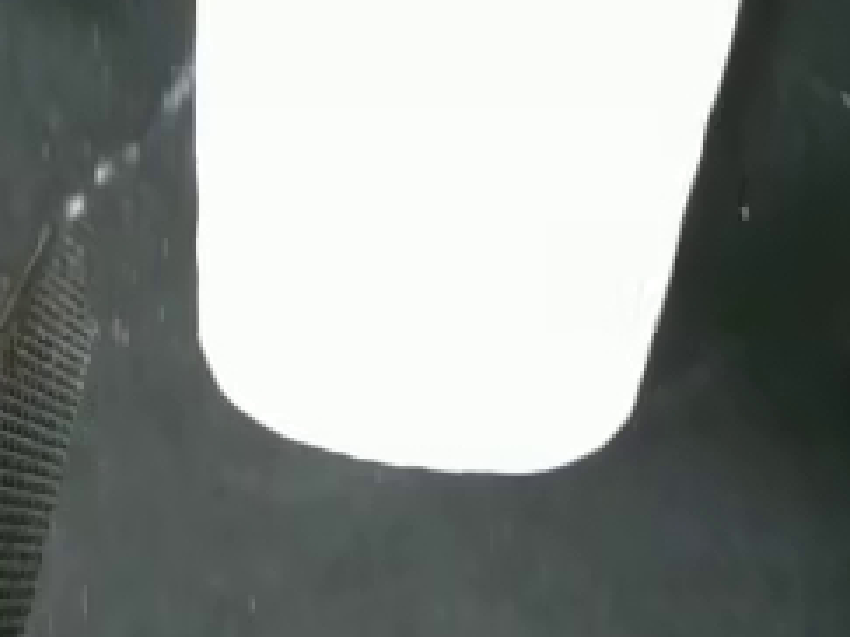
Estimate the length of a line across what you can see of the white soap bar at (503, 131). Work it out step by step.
True size ≈ 5.8 cm
Edges: (196, 93), (696, 155)
Apparent size = √((696 - 196)² + (155 - 93)²) = 504 px
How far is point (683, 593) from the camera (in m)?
0.197
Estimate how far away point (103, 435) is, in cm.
18.6
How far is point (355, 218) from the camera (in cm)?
13.5
